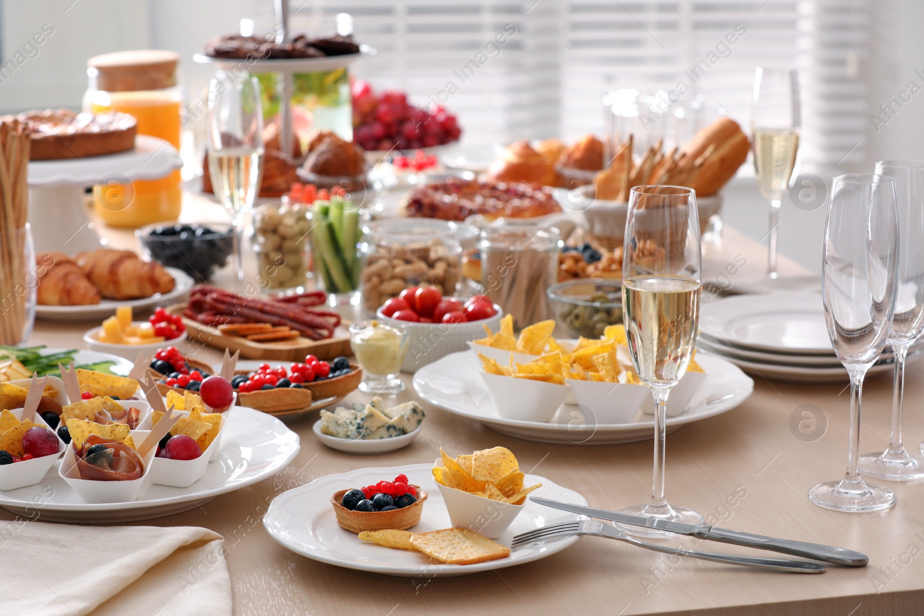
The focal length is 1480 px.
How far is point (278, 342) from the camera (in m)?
1.304
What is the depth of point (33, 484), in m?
0.979
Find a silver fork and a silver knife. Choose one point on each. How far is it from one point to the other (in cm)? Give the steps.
Silver fork: at (691, 553), depth ≈ 90.6 cm
Silver knife: at (721, 535), depth ≈ 90.0 cm
Gap across the image ≈ 2.1 cm
Depth gap = 90.6 − 90.0 = 0.6 cm
Distance = √(gap across the image² + depth gap²) = √(2.1² + 0.6²) = 2.2 cm
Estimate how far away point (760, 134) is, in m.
1.542
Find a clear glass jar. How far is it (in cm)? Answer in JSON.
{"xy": [153, 118], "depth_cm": 188.4}
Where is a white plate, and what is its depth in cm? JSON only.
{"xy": [571, 420], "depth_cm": 110.6}
